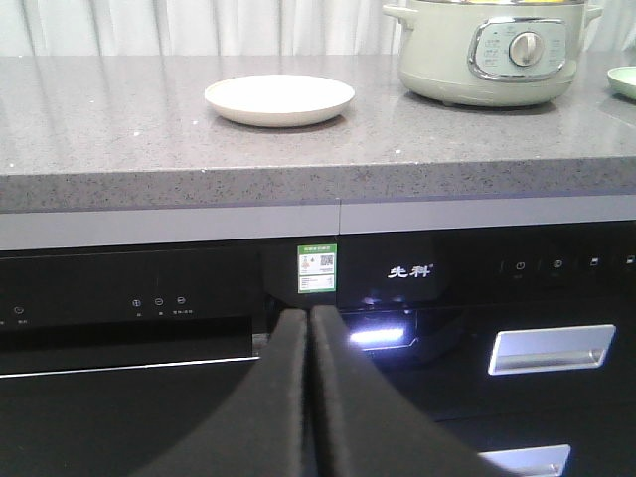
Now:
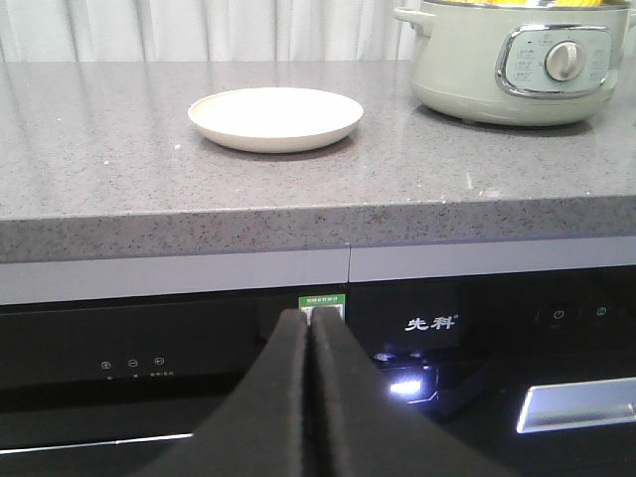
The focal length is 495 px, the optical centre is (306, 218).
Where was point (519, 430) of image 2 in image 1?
[490, 372]
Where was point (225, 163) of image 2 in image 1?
[236, 135]
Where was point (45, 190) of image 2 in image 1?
[89, 153]
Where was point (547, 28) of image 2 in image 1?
[511, 20]
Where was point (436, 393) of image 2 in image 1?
[416, 339]
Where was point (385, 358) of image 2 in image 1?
[371, 301]
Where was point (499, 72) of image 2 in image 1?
[470, 59]
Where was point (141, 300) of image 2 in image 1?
[167, 246]
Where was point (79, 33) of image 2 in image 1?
[102, 30]
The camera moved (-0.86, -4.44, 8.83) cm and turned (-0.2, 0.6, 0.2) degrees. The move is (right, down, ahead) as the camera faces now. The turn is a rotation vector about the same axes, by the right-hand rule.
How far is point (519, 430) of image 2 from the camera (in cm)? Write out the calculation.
Match in image 1: (490, 372)
Lens distortion: small
Without the rotation = (490, 372) rotated by (0.2, -0.6, -0.2) degrees = (484, 369)
Disparity in y = 369 - 430 = -61 px
Pixels from centre = 369 - 218 = 151 px
Depth = (focal length × move down - pixels from centre × move ahead) / disparity = (495 × (-4.44) - 151 × 8.83) / (-61) = (-2197.8 - 1333.33) / (-61) = -3531.13 / (-61) = 57.9 cm
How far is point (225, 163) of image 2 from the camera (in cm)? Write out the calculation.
Match in image 1: (236, 135)
Lens distortion: small
Without the rotation = (236, 135) rotated by (0.2, -0.6, -0.2) degrees = (230, 133)
Disparity in y = 133 - 163 = -30 px
Pixels from centre = 133 - 218 = -85 px
Depth = (focal length × move down - pixels from centre × move ahead) / disparity = (495 × (-4.44) - (-85) × 8.83) / (-30) = (-2197.8 - (-750.55)) / (-30) = -1447.25 / (-30) = 48.2 cm
